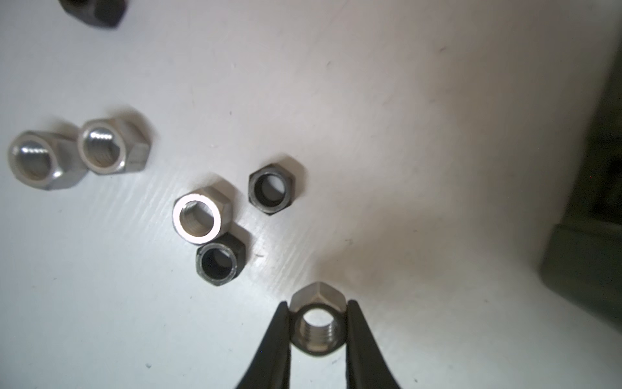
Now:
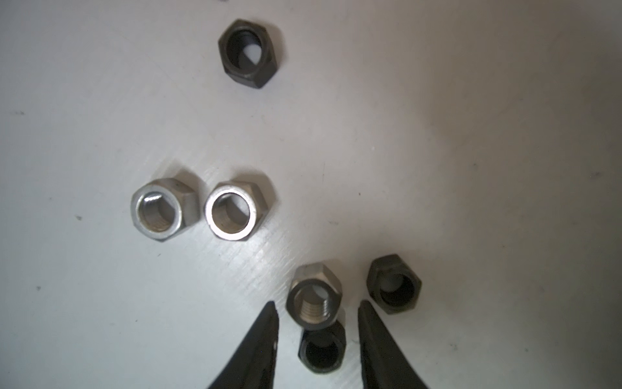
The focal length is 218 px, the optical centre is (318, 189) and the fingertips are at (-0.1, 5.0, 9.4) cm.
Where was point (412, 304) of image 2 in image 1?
[287, 201]
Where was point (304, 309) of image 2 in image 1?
[195, 227]
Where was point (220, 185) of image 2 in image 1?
[88, 125]
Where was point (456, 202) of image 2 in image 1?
[320, 102]
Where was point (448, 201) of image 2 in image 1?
[313, 103]
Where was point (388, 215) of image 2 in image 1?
[261, 128]
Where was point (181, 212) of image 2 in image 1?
[56, 156]
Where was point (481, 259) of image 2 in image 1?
[354, 153]
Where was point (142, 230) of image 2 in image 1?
[26, 182]
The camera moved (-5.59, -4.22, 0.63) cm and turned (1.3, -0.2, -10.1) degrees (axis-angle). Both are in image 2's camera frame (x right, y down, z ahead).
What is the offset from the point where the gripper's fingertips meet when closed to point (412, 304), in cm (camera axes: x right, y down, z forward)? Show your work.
In image 1: (287, 201)
Lens distortion: small
Corrected for the turn = (287, 201) rotated by (-1.3, 0.2, 10.1) degrees = (286, 200)
Shift in x = 286 - 412 = -126 px
Pixels from centre = 286 - 318 = -32 px
Depth = (focal length * move right - pixels from centre * move ahead) / shift = (218 * (-5.59) - (-32) * 0.63) / (-126) = (-1218.62 - (-20.16)) / (-126) = -1198.46 / (-126) = 9.5 cm
Right of the camera: about 4.1 cm
Down from the camera: about 4.7 cm
From the fingertips = (right, down, depth) - fingertips = (4.1, 4.7, 9.5) - (-0.1, 5.0, 9.4) = (4.2, -0.3, 0.1) cm
Between the fingers? maybe
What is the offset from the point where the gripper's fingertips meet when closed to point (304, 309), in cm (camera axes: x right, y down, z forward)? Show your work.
In image 1: (195, 227)
Lens distortion: small
Corrected for the turn = (195, 227) rotated by (-1.3, 0.2, 10.1) degrees = (190, 210)
Shift in x = 190 - 304 = -114 px
Pixels from centre = 190 - 318 = -128 px
Depth = (focal length * move right - pixels from centre * move ahead) / shift = (218 * (-5.59) - (-128) * 0.63) / (-114) = (-1218.62 - (-80.64)) / (-114) = -1137.98 / (-114) = 10.0 cm
Right of the camera: about -0.6 cm
Down from the camera: about 5.2 cm
From the fingertips = (right, down, depth) - fingertips = (-0.6, 5.2, 10.0) - (-0.1, 5.0, 9.4) = (-0.5, 0.2, 0.6) cm
Between the fingers? yes
